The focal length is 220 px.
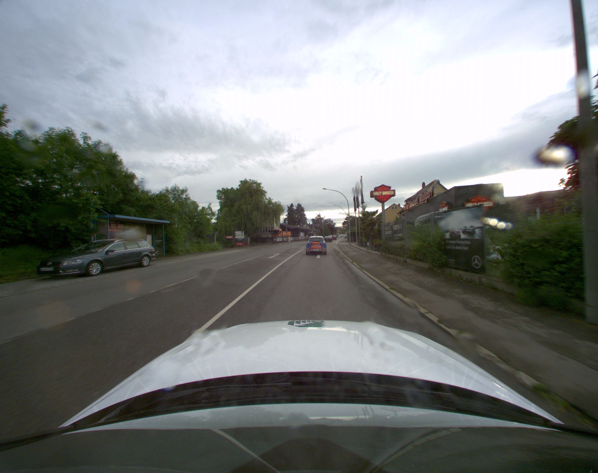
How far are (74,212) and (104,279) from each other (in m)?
7.49

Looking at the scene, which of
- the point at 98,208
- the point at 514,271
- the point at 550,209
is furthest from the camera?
the point at 98,208

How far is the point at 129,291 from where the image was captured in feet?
20.6

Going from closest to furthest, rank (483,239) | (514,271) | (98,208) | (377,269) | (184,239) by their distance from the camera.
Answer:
(514,271), (483,239), (377,269), (98,208), (184,239)

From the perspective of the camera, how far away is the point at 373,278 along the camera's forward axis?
7.54 meters

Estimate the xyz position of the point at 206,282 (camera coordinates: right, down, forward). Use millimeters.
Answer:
(-3142, 1508, 7281)

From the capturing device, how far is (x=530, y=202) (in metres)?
4.56

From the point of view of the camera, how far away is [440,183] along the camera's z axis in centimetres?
4335

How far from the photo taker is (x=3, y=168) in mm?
9947

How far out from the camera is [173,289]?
6.39m

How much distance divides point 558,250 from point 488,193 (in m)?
14.4

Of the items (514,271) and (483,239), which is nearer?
(514,271)

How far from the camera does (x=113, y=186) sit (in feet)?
50.8

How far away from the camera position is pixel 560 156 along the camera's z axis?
5.62m

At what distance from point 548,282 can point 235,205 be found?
153 ft

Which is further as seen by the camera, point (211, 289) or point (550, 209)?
point (211, 289)

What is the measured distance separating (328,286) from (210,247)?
2456 cm

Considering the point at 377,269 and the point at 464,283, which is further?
the point at 377,269

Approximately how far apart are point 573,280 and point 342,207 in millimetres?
59430

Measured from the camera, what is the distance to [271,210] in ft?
155

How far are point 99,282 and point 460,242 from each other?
1175 cm

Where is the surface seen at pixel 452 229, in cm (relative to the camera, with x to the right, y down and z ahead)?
(475, -18, 713)

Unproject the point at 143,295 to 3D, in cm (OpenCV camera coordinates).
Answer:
(-409, 153, 575)
